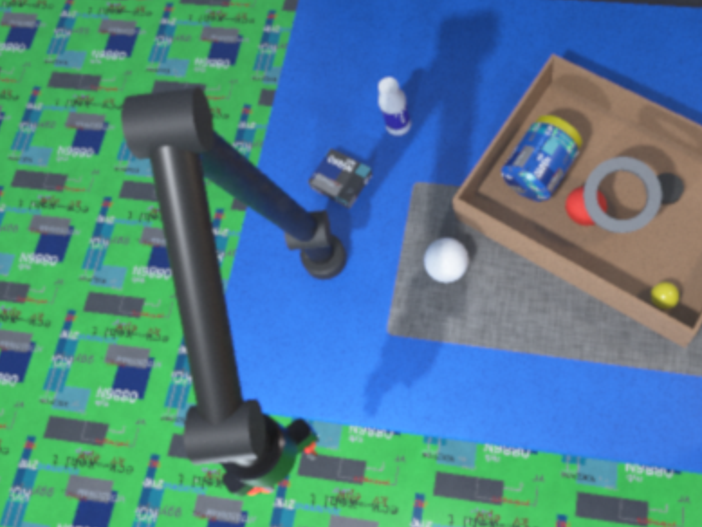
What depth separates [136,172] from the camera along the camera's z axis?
2.523m

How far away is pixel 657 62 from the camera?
1340 mm

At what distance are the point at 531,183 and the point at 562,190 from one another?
0.297 feet

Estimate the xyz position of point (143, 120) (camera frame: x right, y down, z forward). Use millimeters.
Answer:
(-164, -115, 674)

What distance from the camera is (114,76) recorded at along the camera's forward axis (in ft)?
8.721

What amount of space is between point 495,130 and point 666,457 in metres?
0.576

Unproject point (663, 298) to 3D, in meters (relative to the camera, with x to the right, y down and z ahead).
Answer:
(0.455, 0.051, 1.168)

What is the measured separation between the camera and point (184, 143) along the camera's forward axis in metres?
0.680

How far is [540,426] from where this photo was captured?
118.0cm

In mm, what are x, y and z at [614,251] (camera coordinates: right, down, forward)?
(407, -18, 1242)

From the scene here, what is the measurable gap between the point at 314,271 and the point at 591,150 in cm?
48.5

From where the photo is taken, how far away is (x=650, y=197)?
1.168 meters

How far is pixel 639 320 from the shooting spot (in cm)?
119.3

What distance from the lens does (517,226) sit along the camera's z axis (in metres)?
1.285

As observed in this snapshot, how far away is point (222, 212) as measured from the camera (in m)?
2.426
